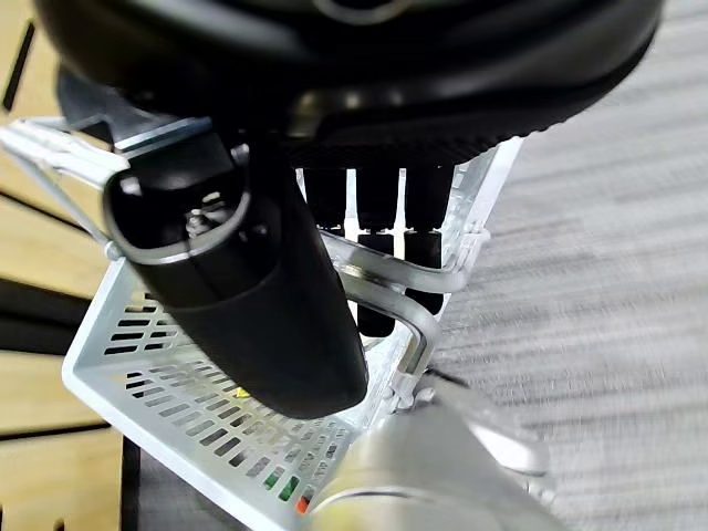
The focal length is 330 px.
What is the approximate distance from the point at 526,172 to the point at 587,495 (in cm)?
53.9

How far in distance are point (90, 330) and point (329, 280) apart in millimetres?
327

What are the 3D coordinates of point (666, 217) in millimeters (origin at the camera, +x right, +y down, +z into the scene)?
(530, -99, 561)

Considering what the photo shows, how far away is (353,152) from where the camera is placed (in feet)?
0.208

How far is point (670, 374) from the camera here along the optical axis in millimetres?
502

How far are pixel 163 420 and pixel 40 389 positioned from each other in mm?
338

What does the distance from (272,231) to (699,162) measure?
829 mm

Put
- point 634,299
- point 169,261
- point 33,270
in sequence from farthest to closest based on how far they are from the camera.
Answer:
point 634,299 → point 33,270 → point 169,261

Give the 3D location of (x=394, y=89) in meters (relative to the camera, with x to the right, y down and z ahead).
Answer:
(0.006, -0.026, 0.046)

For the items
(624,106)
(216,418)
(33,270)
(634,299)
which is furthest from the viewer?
(624,106)

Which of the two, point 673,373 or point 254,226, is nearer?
point 254,226

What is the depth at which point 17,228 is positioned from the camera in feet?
1.481

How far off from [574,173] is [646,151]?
0.412 feet

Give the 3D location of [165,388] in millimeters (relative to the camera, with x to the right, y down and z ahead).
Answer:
(-172, 104, 308)

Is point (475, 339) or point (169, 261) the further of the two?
point (475, 339)

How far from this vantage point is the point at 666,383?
1.642ft

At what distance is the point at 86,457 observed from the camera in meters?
0.507

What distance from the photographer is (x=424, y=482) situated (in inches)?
4.95

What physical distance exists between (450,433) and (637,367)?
1.649 ft

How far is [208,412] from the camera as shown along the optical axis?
29.9cm

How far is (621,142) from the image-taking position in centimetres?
61.1

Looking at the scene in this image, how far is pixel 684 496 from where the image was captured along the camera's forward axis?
1.501ft
